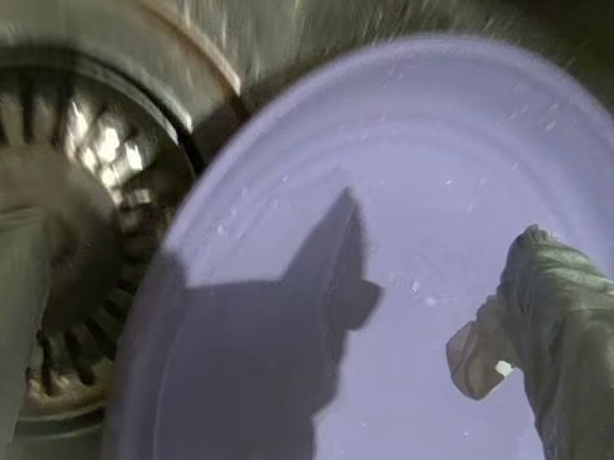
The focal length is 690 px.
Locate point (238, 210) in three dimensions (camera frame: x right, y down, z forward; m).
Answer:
(-0.017, -0.005, 0.166)

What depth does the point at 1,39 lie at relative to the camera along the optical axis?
137 mm

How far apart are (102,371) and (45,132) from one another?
0.178 ft

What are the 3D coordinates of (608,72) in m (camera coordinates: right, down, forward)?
(0.102, -0.053, 0.257)

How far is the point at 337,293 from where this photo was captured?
184 millimetres

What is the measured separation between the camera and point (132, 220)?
0.15 metres

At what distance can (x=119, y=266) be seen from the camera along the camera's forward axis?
15.2 cm

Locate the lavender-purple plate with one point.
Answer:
(413,344)

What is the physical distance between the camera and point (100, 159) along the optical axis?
151 millimetres

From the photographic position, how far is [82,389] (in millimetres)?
146

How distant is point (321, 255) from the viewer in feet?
0.59

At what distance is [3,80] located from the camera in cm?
13.8
